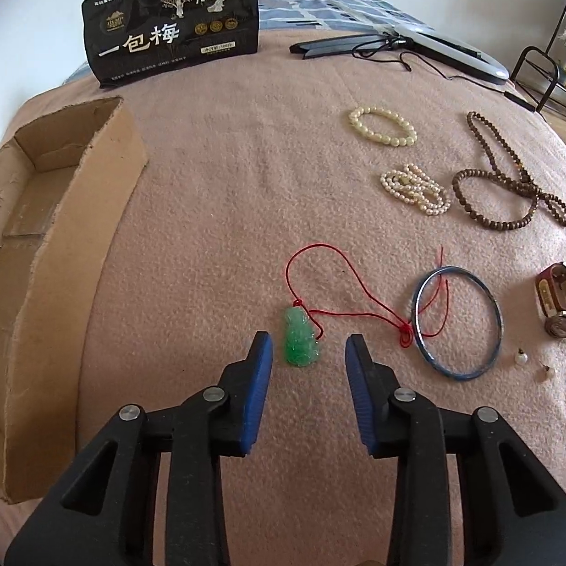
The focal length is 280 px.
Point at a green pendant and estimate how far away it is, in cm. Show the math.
Location: (300, 337)
Endpoints: (301, 307), (301, 366)
Size in pixels = 366 − 307 = 59 px
True size ≈ 3.0 cm
Depth = focal length × true size ÷ size in pixels = 280 × 3.0 ÷ 59 = 14.2 cm
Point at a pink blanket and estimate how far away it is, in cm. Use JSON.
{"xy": [235, 200], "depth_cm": 17.7}
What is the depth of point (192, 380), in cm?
12.7
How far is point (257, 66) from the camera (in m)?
0.277
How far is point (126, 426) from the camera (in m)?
0.054
